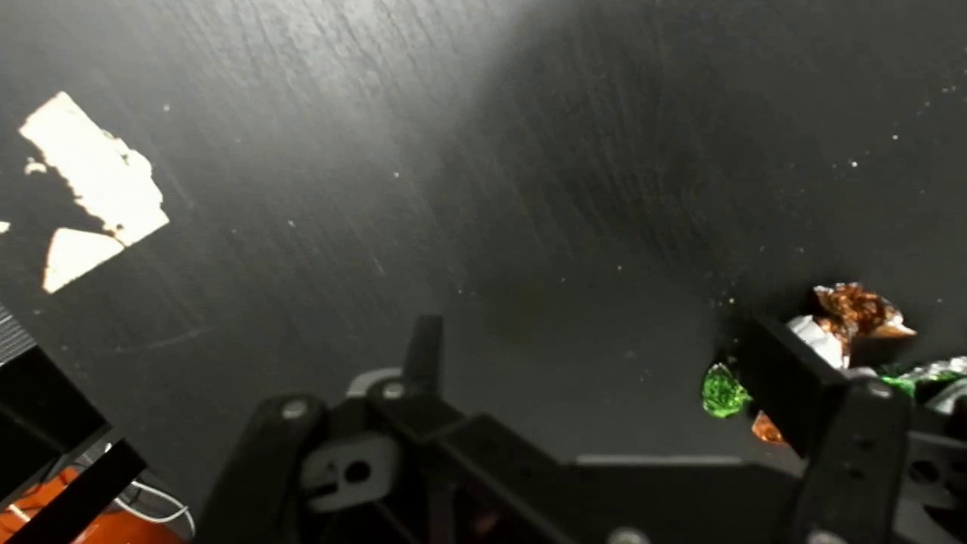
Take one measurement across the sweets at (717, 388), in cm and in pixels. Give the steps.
Physical size ≈ 1.8 cm
Endpoints: (705, 372), (736, 414)
Size in pixels = sqrt((736 - 705)^2 + (414 - 372)^2) = 52 px
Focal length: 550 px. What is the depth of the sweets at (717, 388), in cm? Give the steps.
Depth = focal length * physical size / size in pixels = 550 * 1.8 / 52 = 19.0 cm
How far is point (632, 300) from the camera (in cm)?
17.4
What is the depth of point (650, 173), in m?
0.158
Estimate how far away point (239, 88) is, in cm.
16.5
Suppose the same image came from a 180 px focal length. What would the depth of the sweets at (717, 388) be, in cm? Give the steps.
Depth = focal length * physical size / size in pixels = 180 * 1.8 / 52 = 6.2 cm
